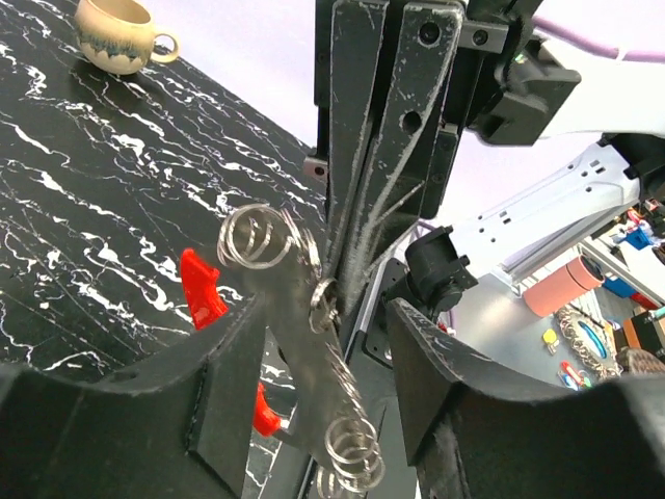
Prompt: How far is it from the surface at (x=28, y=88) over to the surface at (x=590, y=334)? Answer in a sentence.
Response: It comes to 1077 millimetres.

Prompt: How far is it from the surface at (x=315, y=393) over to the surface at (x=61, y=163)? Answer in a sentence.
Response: It comes to 461 millimetres.

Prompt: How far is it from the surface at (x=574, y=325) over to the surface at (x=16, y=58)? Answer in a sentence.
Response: It comes to 1044 millimetres.

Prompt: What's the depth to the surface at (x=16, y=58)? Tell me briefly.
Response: Looks like 522 millimetres.

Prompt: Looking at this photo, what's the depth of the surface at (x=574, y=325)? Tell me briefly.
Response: Looks like 833 millimetres.

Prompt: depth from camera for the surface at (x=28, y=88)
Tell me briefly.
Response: 503 millimetres, roughly.

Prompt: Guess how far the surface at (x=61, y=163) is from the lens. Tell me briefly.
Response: Close to 463 millimetres.

